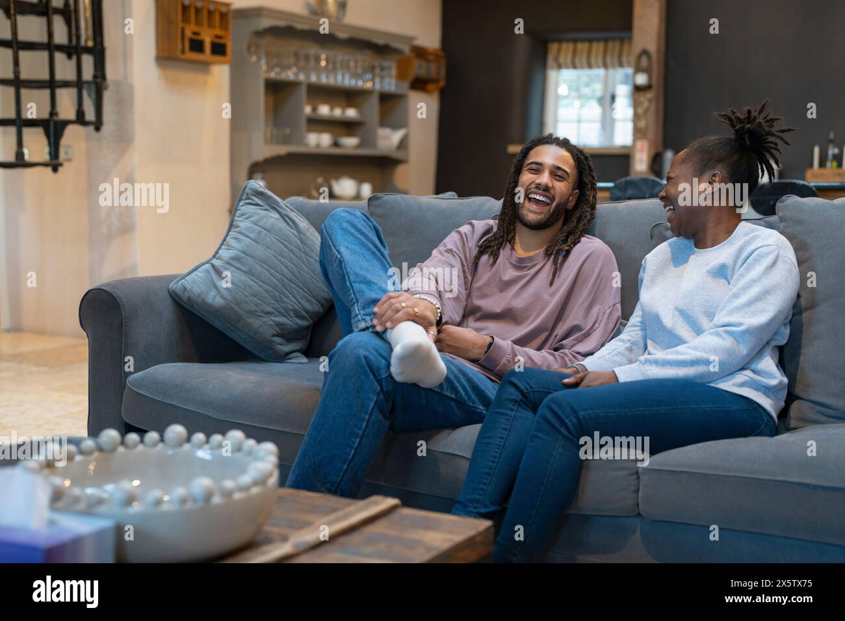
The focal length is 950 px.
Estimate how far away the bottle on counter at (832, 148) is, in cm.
622.3
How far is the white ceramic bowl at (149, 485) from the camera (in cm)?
114.8
